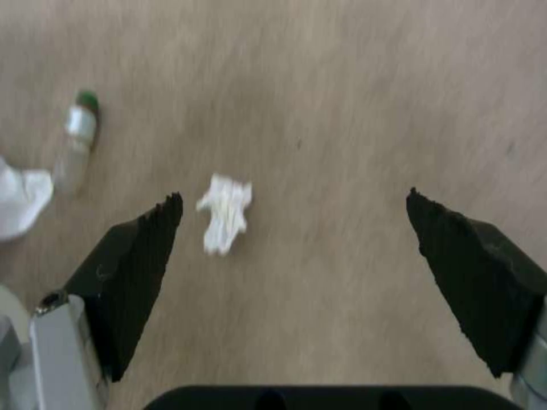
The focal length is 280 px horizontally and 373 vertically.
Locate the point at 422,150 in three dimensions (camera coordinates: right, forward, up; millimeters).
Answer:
(218, 403, 61)

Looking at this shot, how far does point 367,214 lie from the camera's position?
0.40m

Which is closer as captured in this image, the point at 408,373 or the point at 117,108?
the point at 408,373

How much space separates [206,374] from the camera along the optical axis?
0.39 metres

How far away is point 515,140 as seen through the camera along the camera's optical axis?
378 millimetres

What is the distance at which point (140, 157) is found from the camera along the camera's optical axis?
0.52 m

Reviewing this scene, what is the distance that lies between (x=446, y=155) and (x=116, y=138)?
57.6cm

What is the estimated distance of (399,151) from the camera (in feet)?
1.35

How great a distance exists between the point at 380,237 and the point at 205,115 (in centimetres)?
33.8

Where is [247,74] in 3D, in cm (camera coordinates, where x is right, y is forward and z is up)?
(-4.6, 51.3, 18.4)

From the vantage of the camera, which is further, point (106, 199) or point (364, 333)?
point (106, 199)

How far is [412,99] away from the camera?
1.400 feet

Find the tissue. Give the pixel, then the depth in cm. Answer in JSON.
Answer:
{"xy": [225, 212], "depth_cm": 42.9}

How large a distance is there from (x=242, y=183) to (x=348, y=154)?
17.2 centimetres

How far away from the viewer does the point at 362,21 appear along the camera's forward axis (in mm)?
486

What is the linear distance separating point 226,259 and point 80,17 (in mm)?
624

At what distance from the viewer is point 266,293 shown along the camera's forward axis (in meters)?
0.40

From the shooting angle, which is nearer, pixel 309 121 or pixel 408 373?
pixel 408 373
